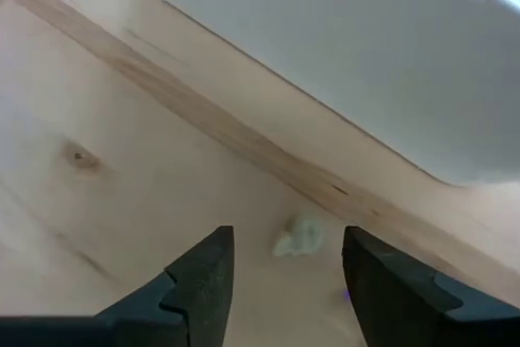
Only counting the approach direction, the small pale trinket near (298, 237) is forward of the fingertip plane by 0.8 inches.
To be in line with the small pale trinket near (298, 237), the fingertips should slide 0.1 inches right.
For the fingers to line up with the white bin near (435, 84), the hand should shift 1.3 inches right.
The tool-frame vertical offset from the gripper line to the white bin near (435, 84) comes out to 2.0 inches up.
